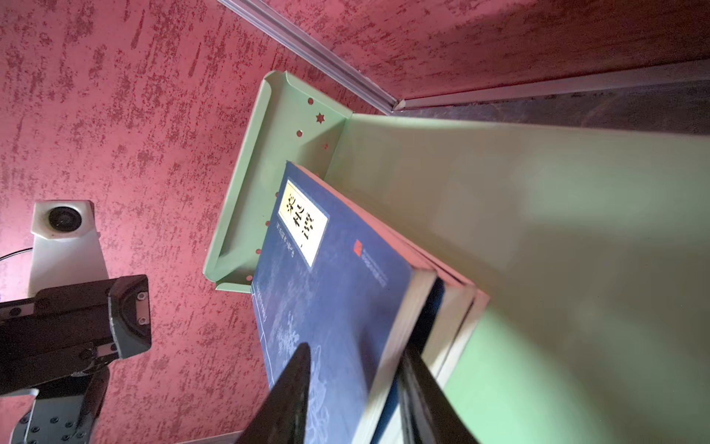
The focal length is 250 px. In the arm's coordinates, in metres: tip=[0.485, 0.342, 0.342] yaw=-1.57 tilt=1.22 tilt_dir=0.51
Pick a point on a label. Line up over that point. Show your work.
Label: at (304, 219)
Spot straight below the gripper: (355, 359)
Offset right in the picture ≈ -0.061 m
Offset up in the picture ≈ 0.082 m
Picture right, in the arm's axes = (cos(yaw), sin(yaw)) = (cos(-1.57), sin(-1.57)) = (0.001, -1.000)
Picture up, in the arm's axes = (-sin(yaw), cos(yaw)) = (1.000, 0.001)
Move = offset right × picture right + offset up × picture up = -0.061 × (0.001, -1.000) + 0.082 × (1.000, 0.001) = (0.082, 0.061) m
New position = tip + move = (0.485, 0.342) + (0.082, 0.061) = (0.567, 0.403) m
Length of the move = √(0.082² + 0.061²) = 0.102 m
Lined up before moving (within 0.02 m)? 0.102 ≥ 0.02, so no
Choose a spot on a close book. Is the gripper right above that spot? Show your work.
Close book: at (351, 292)
Spot straight below the gripper: (355, 359)
Offset right in the picture ≈ -0.002 m
Offset up in the picture ≈ 0.024 m
Picture right, in the arm's axes = (cos(yaw), sin(yaw)) = (cos(-1.57), sin(-1.57)) = (0.001, -1.000)
Picture up, in the arm's axes = (-sin(yaw), cos(yaw)) = (1.000, 0.001)
Move = offset right × picture right + offset up × picture up = -0.002 × (0.001, -1.000) + 0.024 × (1.000, 0.001) = (0.024, 0.002) m
New position = tip + move = (0.485, 0.342) + (0.024, 0.002) = (0.509, 0.344) m
Length of the move = √(0.024² + 0.002²) = 0.024 m
Lined up (within 0.02 m)? 0.024 ≥ 0.02, so no
